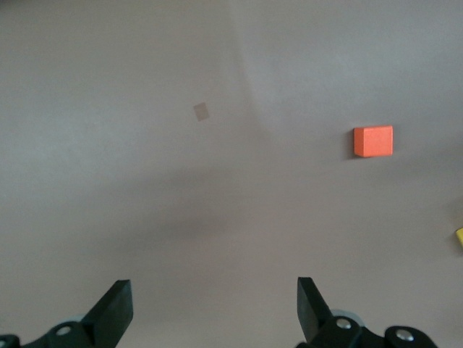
distance camera the block at (372, 141)
A rough figure will do. Spell it out.
four hundred seventy-six millimetres

lateral delta fingertips to the block at (372, 141)
A rough figure will do. Spell it out.
right by two hundred forty-six millimetres

For the block at (372, 141), give the up-or-down offset from the gripper's boresight in the wrist image. A rough figure will do. Spell it out.
up by ninety-six millimetres

